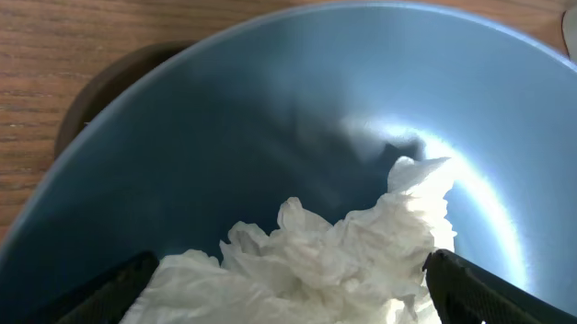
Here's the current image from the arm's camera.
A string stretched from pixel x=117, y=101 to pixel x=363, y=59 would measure 8.7 cm.
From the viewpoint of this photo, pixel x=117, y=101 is 7.0 cm away.
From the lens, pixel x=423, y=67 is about 12.1 cm away.
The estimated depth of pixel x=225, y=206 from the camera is 12.0 cm.
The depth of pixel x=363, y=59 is 11.5 cm.
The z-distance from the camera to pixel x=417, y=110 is 13.4 cm.
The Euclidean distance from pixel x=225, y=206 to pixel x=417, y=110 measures 9.4 cm.
